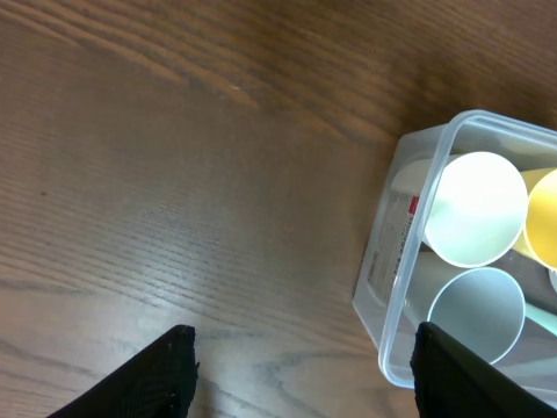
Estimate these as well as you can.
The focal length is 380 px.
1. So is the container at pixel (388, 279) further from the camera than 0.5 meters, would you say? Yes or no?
no
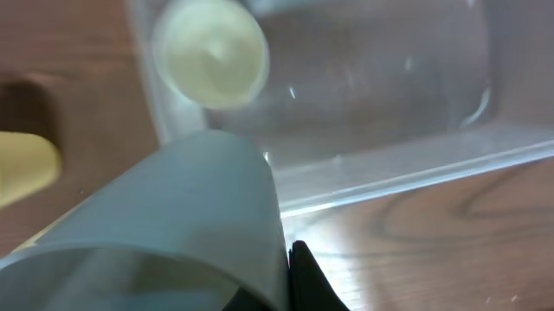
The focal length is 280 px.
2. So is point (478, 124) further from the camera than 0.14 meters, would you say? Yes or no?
yes
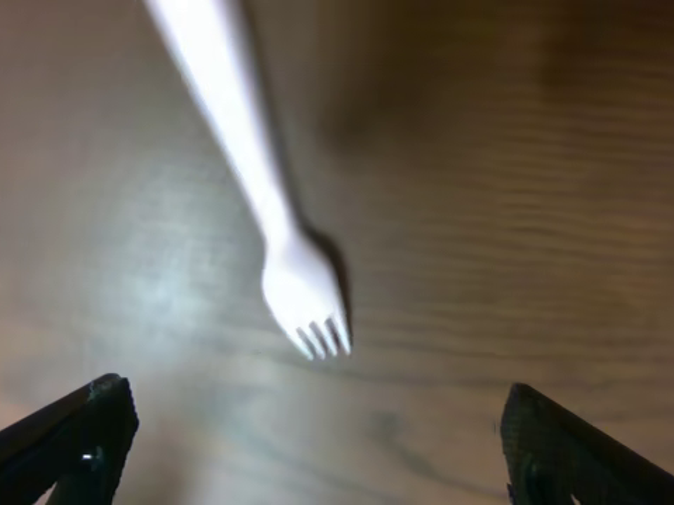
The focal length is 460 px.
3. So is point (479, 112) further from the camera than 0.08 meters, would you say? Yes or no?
yes
